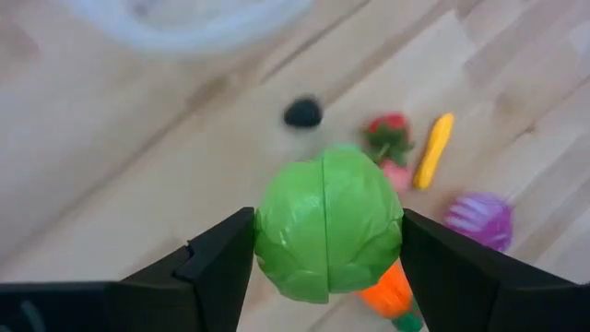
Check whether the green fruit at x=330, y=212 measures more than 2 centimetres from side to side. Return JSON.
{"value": true}
